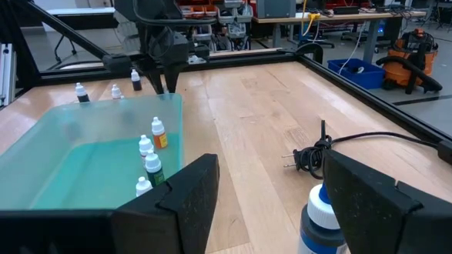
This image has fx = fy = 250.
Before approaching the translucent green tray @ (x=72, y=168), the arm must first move 260 mm to the left and 137 mm down.
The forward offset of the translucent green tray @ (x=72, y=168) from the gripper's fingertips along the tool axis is 206 mm.
